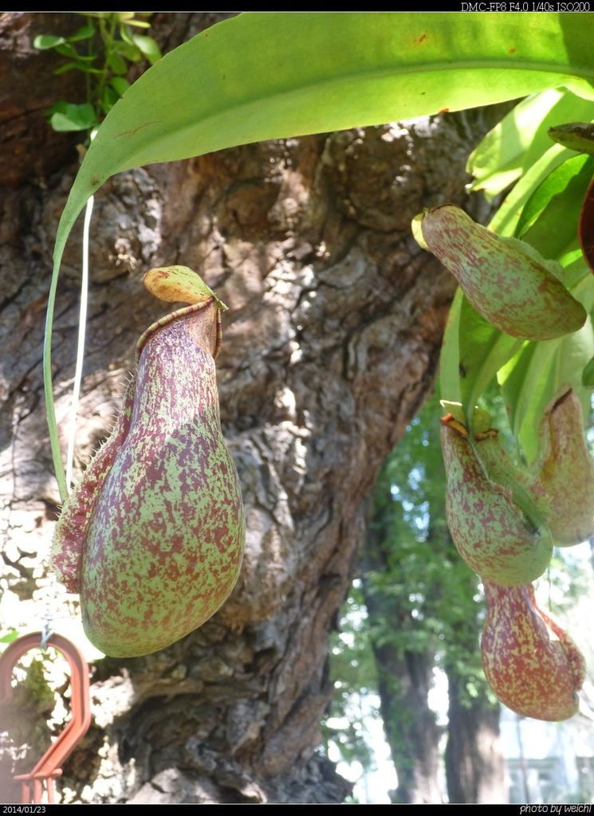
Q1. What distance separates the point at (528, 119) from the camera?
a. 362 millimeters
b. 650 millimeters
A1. b.

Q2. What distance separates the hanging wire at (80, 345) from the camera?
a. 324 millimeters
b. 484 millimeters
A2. b.

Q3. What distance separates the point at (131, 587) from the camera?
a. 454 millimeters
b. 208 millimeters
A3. a.

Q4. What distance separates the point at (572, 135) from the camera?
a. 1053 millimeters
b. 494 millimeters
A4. b.

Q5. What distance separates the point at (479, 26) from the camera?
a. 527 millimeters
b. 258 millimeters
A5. a.

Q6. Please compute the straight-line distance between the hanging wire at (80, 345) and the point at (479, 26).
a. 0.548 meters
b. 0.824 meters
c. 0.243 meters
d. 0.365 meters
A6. c.

